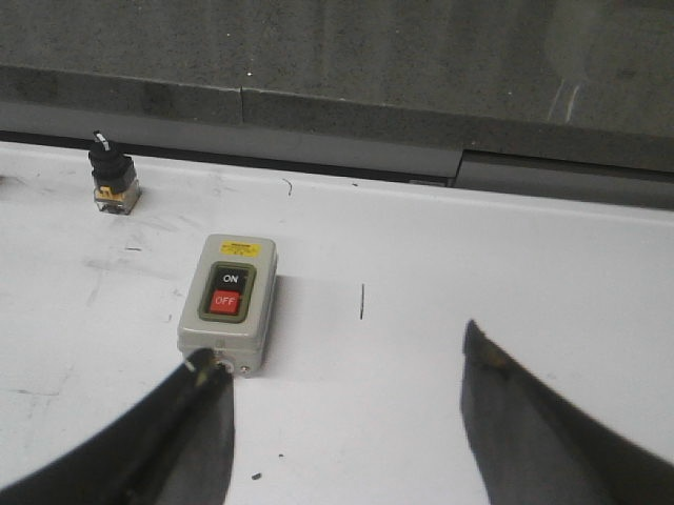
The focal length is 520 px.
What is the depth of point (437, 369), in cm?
40.0
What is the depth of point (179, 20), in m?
0.57
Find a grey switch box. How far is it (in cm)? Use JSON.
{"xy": [228, 304], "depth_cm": 36.1}
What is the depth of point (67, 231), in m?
0.47
